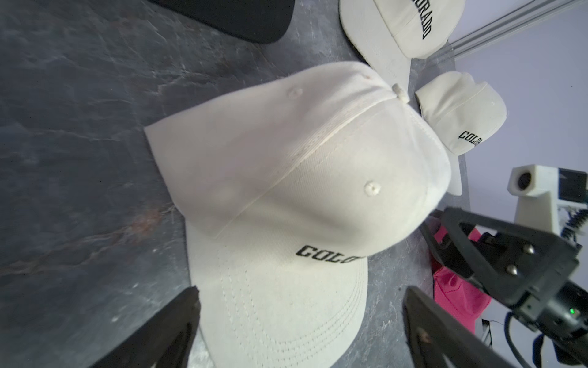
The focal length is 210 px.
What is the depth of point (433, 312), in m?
0.071
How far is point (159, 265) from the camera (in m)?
0.119
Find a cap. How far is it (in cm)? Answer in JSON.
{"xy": [305, 166], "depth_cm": 9.8}
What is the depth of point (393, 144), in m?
0.107
